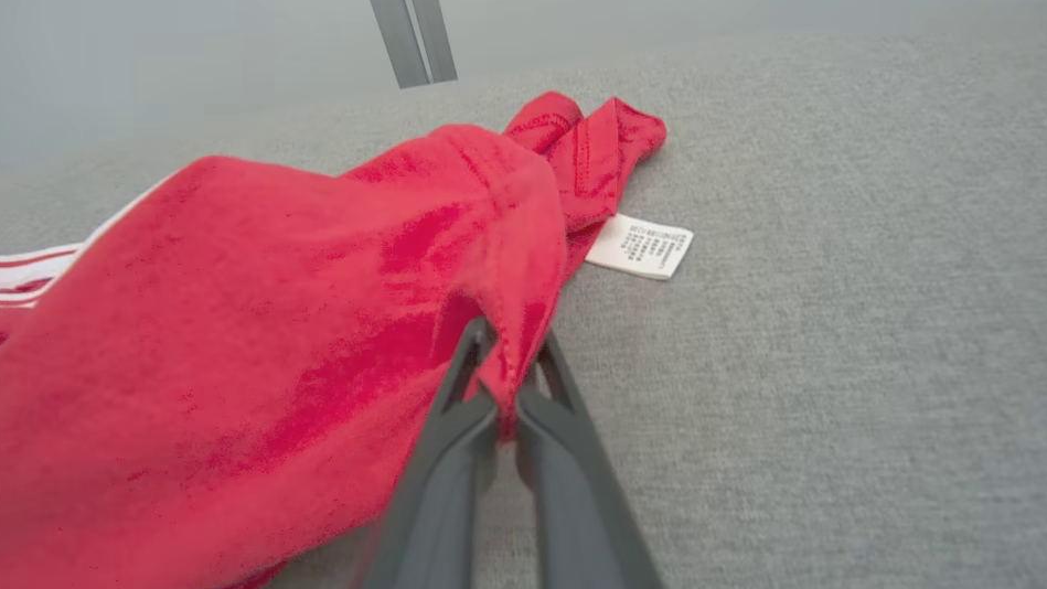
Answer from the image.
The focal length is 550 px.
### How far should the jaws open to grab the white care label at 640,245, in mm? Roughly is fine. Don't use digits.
thirty-one millimetres

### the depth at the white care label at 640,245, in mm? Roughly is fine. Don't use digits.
one hundred ninety-six millimetres

